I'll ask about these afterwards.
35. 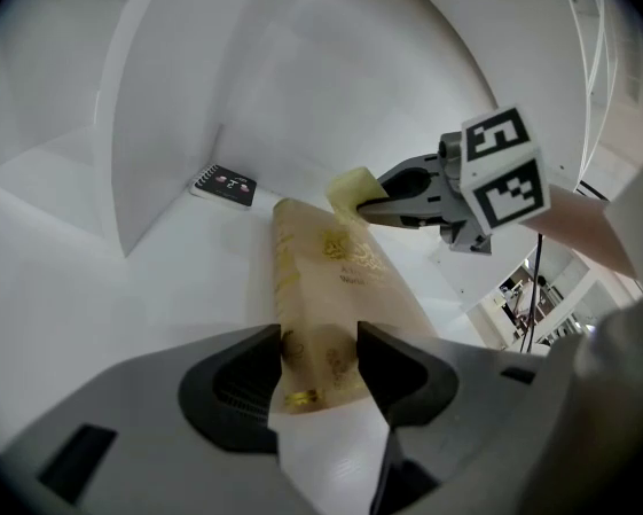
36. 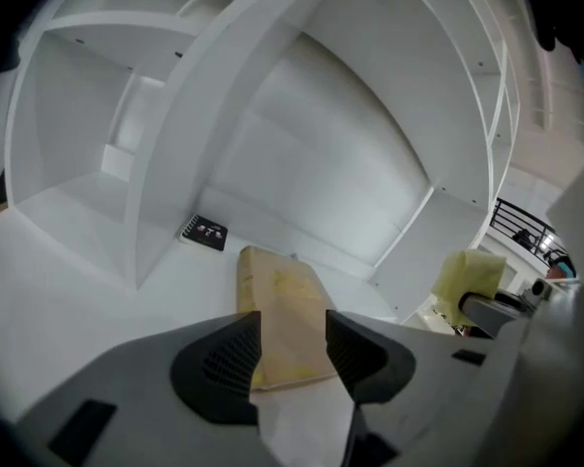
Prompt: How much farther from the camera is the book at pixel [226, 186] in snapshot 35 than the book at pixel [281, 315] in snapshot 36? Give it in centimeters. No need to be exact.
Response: 5 centimeters.

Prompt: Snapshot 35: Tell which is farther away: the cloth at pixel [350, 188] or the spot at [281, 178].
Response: The spot at [281, 178].

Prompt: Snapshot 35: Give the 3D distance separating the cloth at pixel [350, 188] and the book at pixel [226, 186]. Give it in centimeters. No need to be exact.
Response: 17 centimeters.

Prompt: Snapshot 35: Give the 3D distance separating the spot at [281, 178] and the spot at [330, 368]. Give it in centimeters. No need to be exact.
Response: 30 centimeters.

